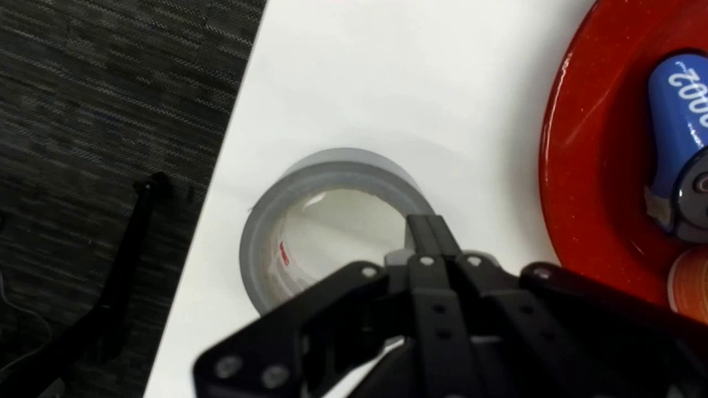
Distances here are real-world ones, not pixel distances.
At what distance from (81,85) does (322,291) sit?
1113 mm

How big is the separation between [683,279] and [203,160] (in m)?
0.967

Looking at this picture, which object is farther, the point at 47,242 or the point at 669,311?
the point at 47,242

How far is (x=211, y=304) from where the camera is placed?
10.34 inches

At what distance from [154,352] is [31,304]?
0.347 m

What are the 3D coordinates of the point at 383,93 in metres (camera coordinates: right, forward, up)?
(0.016, 0.229, 0.060)

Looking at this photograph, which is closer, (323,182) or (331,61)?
(323,182)

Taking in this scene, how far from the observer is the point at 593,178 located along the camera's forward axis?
219mm

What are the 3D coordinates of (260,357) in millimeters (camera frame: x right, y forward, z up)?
(-20, 86, -34)

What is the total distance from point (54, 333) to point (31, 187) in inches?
16.34

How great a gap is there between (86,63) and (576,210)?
110.1cm

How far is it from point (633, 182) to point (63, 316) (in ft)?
4.385

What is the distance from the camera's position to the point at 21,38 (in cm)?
94.4

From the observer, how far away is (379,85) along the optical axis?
0.228 m

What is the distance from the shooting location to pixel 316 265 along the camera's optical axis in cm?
25.0

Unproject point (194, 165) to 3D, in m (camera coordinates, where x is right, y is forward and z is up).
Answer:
(-0.397, 1.005, 0.084)

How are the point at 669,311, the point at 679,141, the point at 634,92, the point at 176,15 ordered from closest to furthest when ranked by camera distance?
the point at 669,311, the point at 679,141, the point at 634,92, the point at 176,15

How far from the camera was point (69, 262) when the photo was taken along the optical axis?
107.2 cm

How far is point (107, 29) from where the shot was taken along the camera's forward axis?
93.7 cm

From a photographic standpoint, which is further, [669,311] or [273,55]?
[273,55]

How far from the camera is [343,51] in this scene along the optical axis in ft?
0.735

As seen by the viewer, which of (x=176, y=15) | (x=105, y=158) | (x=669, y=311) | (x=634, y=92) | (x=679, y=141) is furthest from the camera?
(x=105, y=158)

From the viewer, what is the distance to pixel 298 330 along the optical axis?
0.094 metres
